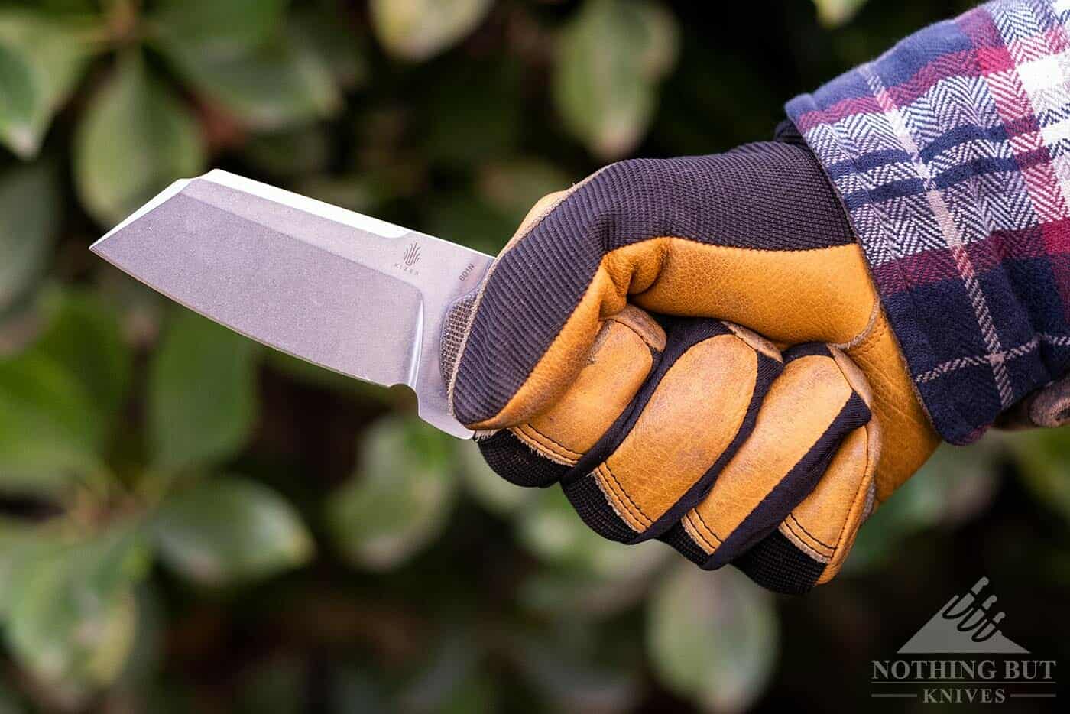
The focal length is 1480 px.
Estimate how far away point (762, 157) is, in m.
0.364
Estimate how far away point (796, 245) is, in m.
0.357
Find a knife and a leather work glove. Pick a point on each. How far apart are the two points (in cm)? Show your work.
Knife: pixel (305, 278), depth ≈ 36.5 cm
Leather work glove: pixel (679, 361), depth ≈ 36.0 cm
Offset across the image ≈ 9.4 cm
Depth offset = 36.5 - 36.0 = 0.5 cm
Distance = √(offset across the image² + depth offset²) = √(9.4² + 0.5²) = 9.4 cm
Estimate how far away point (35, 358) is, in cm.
52.2
